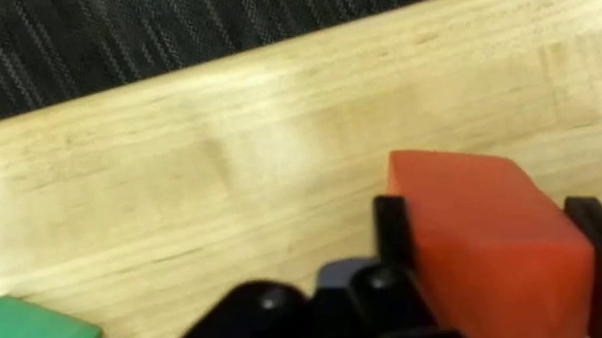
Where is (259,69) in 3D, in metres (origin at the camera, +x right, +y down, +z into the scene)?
(-0.013, -0.033, 0.241)

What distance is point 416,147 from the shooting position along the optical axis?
0.240 m

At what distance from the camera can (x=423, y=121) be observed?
0.783 feet

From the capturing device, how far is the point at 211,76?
24.2 cm

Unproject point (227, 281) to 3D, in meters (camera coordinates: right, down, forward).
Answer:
(-0.025, 0.039, 0.249)

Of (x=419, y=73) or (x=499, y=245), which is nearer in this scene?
(x=499, y=245)

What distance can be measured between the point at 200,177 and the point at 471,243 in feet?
0.422

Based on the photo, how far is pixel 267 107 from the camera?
242 millimetres

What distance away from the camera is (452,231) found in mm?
141

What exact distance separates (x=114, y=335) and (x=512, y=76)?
162 millimetres

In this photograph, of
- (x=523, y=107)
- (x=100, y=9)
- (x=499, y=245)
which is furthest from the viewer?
(x=100, y=9)

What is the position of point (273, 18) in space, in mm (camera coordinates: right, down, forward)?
(-43, -243, 1159)

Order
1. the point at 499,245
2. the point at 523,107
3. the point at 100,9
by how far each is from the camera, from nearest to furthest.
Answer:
the point at 499,245 < the point at 523,107 < the point at 100,9

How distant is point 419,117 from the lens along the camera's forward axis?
0.239 m

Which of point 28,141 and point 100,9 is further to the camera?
point 100,9

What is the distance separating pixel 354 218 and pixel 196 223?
0.053 m

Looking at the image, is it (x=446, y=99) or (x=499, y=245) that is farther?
(x=446, y=99)

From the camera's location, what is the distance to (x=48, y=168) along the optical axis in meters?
0.249

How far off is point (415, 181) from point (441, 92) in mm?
70

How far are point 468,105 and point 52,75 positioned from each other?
106.4cm

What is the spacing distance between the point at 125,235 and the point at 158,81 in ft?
0.176

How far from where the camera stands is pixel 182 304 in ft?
0.821

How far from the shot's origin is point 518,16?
0.233m
